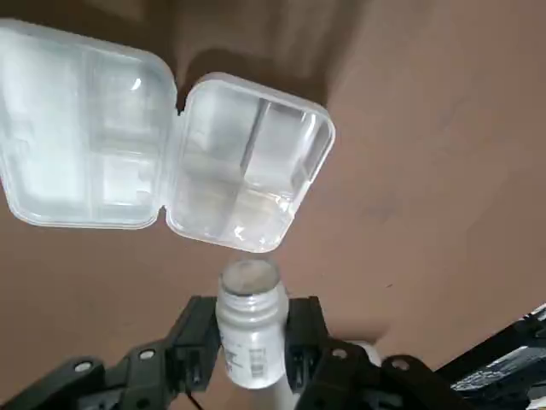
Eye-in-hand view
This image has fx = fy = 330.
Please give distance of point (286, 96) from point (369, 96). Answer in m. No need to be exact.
about 0.05 m
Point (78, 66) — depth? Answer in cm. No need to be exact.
about 13 cm
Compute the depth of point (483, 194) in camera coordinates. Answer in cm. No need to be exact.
about 25 cm
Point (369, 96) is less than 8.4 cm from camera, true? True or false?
false
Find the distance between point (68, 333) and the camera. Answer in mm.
about 319 mm
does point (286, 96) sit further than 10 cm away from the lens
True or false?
true
